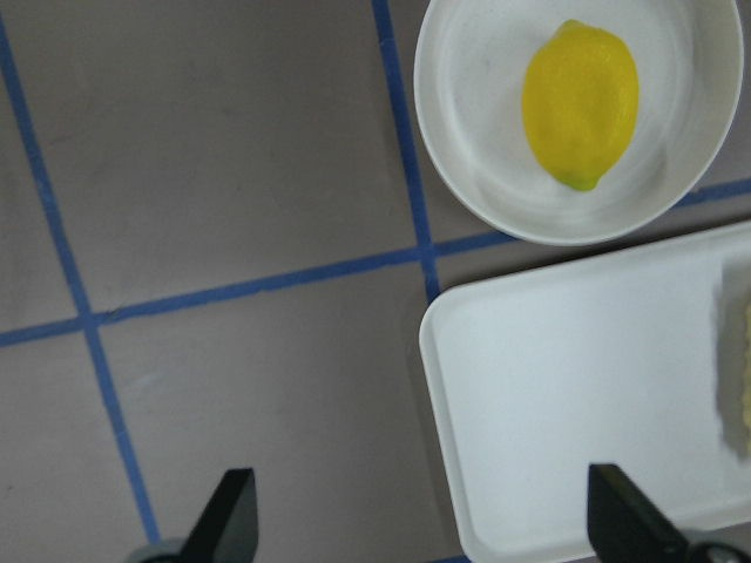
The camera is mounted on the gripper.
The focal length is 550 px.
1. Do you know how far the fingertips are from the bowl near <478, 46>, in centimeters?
I'd put it at 27.7 cm.
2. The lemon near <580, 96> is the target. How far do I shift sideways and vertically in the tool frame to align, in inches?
To center the lemon near <580, 96> on the tool axis, the gripper moves 3.8 in to the right and 5.6 in up.
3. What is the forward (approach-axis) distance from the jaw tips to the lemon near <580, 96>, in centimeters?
Still 15.3 cm.
